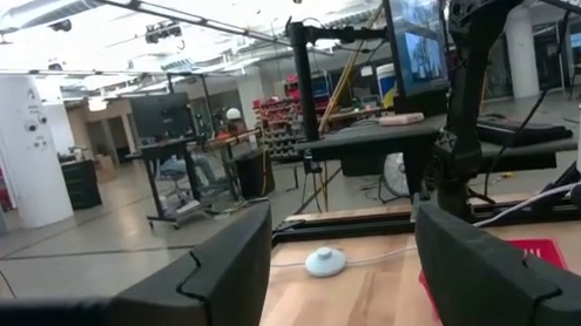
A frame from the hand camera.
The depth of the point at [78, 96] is 475 cm.
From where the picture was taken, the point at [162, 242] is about 333 cm away.
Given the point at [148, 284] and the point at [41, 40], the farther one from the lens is the point at [41, 40].
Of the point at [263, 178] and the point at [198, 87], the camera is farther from the point at [198, 87].
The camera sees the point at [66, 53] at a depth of 453 cm.
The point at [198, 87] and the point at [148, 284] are 486 cm apart.
